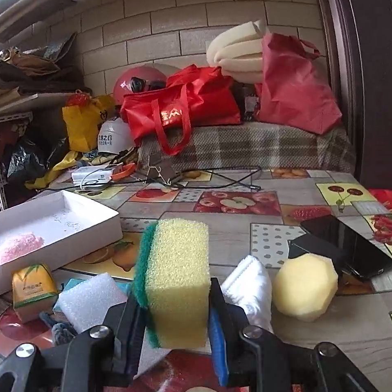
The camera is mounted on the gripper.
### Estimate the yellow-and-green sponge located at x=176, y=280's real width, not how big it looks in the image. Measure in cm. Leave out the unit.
2.9

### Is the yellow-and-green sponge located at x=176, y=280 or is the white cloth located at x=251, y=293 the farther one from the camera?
white cloth

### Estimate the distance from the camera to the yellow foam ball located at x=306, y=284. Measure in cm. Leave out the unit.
20.2

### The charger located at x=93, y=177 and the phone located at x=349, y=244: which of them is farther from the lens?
charger

